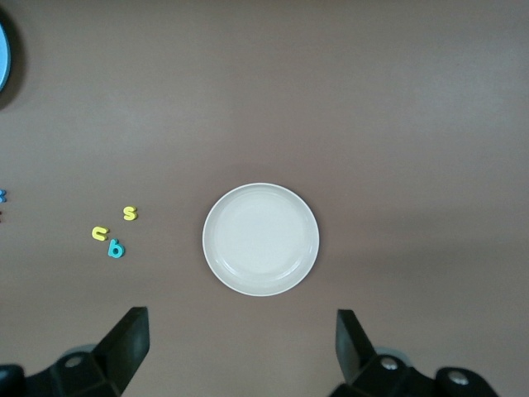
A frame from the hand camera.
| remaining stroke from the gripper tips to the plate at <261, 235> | 398 millimetres |
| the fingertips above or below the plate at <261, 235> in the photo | below |
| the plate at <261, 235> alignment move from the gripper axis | 6 millimetres to the right, 49 millimetres down |
